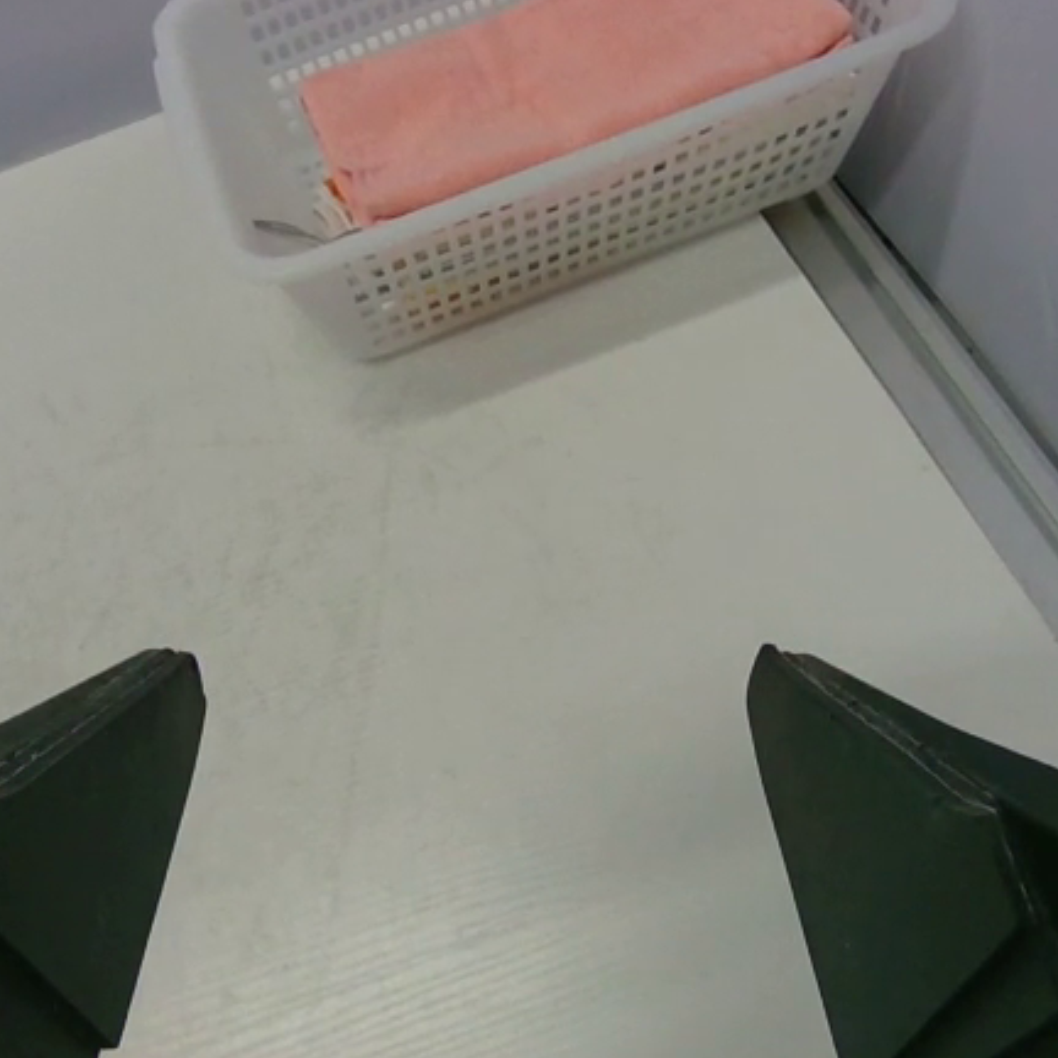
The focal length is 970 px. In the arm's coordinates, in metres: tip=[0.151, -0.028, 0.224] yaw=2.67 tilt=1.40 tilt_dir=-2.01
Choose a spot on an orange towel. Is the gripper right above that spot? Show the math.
Orange towel: at (645, 35)
Spot straight below the gripper: (592, 903)
Error right in the picture ≈ 0.057 m
Error up in the picture ≈ 0.397 m
Picture right, in the arm's axes = (cos(yaw), sin(yaw)) = (cos(2.67), sin(2.67)) = (-0.891, 0.454)
Picture up, in the arm's axes = (-sin(yaw), cos(yaw)) = (-0.454, -0.891)
Move = error right * picture right + error up * picture up = 0.057 * (-0.891, 0.454) + 0.397 * (-0.454, -0.891) = (-0.231, -0.328) m
New position = tip + move = (0.151, -0.028) + (-0.231, -0.328) = (-0.080, -0.356) m
Distance to move = sqrt((-0.231)^2 + (-0.328)^2) = 0.401 m
Lined up (within 0.02 m)? 0.401 >= 0.02, so no
